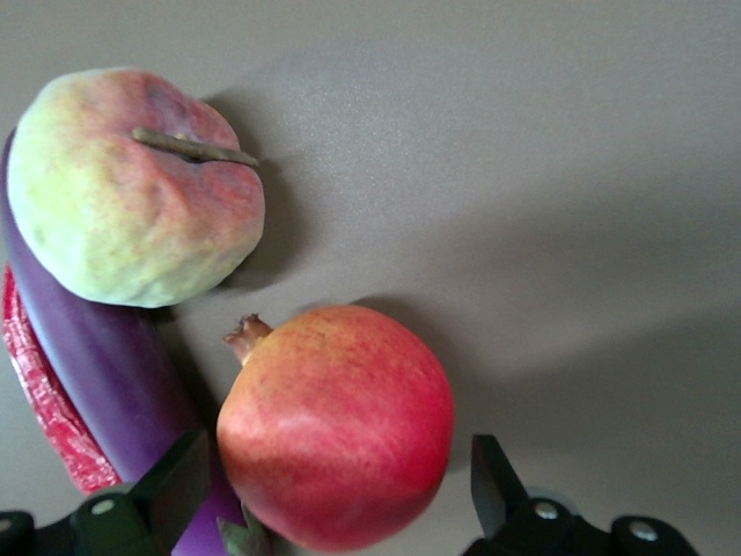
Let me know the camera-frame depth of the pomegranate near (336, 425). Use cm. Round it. Roughly 12 cm from the viewpoint.
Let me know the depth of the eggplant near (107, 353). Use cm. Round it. Roughly 17 cm from the viewpoint.
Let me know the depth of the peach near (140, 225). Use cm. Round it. Roughly 12 cm from the viewpoint.
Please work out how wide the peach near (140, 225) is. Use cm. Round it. About 8 cm.
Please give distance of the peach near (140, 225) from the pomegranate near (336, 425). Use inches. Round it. Best guess: 3 in.
